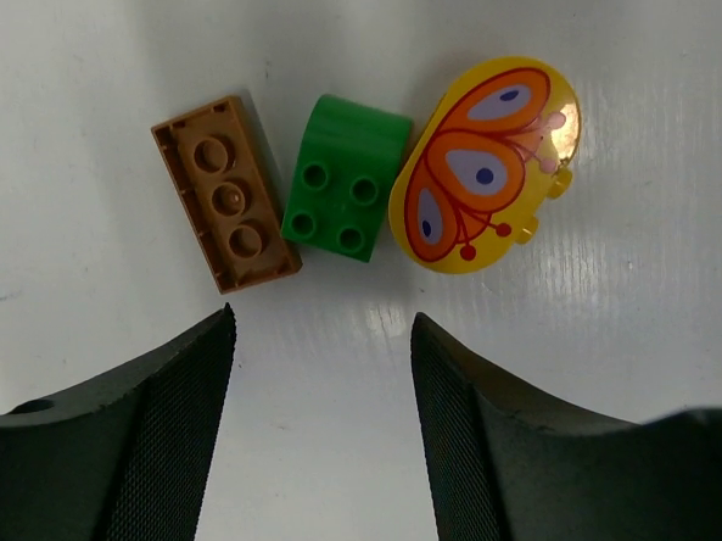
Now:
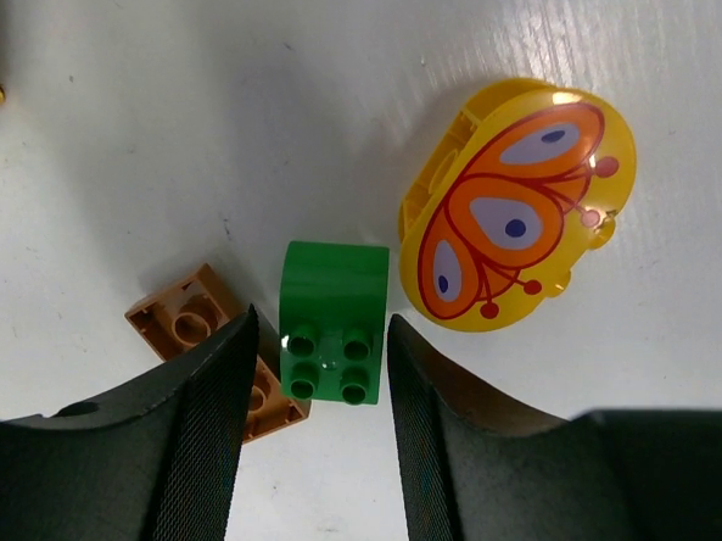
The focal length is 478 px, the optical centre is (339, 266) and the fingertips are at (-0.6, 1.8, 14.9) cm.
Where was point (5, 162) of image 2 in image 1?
out of view
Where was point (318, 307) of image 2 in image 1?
[336, 155]
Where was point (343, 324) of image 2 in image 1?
[357, 172]
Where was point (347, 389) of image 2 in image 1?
[346, 231]
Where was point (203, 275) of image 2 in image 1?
[236, 104]
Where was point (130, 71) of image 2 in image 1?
out of view
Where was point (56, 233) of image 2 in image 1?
[107, 43]
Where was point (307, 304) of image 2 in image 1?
[326, 150]
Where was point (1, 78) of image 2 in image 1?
out of view
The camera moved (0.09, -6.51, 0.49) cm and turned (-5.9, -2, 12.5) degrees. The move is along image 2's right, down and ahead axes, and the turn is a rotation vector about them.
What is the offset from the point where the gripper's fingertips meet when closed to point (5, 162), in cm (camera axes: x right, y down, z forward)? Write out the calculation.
Match in image 1: out of view, so can't triangulate
Depth by eye: about 14.8 cm
Right of the camera: about -10.5 cm
Down from the camera: about -3.3 cm
From the fingertips = (right, down, depth) - fingertips = (-10.5, -3.3, 14.8) - (-0.6, 1.8, 14.9) = (-9.9, -5.1, -0.1) cm
If I closed now, would that point be between the fingertips? no
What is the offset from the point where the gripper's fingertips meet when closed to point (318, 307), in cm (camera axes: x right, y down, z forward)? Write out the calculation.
Match in image 1: (336, 155)
Lens distortion: small
With the camera's turn undone = (336, 155) rotated by (5.9, 2, -12.5) degrees = (323, 104)
Disparity in y = 104 - 307 = -203 px
Pixels from centre = 104 - 266 = -162 px
Depth = (focal length * move down - pixels from centre * move ahead) / disparity = (478 * (-6.51) - (-162) * 0.49) / (-203) = (-3111.78 - (-79.38)) / (-203) = -3032.4 / (-203) = 14.9 cm
Right of the camera = (x - centre x) * depth / focal length = (318 - 339) * 14.9 / 478 = -0.7 cm
Down from the camera = (y - centre y) * depth / focal length = (307 - 266) * 14.9 / 478 = 1.3 cm
From the fingertips = (right, down, depth) - fingertips = (-0.7, 1.3, 14.9) - (-0.6, 1.8, 14.9) = (-0.1, -0.5, 0.0) cm
If I closed now, would that point be between the fingertips? yes
